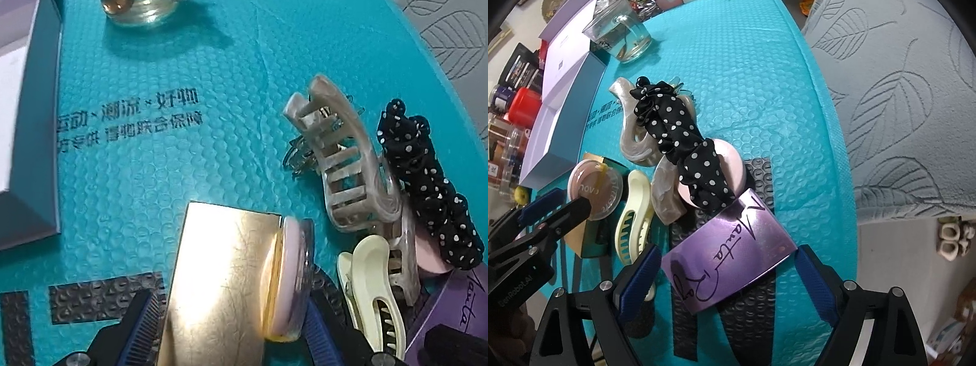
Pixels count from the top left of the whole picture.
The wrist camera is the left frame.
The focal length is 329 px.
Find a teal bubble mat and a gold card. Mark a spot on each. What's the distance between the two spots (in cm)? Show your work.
Teal bubble mat: at (175, 63), depth ~ 22.8 cm
Gold card: at (216, 316), depth ~ 11.6 cm
Gap in the image plane ~ 15.4 cm
Depth gap = 22.8 - 11.6 = 11.2 cm
Distance = sqrt(gap in the image plane**2 + depth gap**2) = sqrt(15.4**2 + 11.2**2) = 19.0 cm
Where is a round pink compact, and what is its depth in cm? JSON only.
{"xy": [290, 279], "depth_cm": 10.8}
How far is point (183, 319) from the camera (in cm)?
11.6
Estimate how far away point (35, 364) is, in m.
0.15
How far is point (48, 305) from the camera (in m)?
0.16
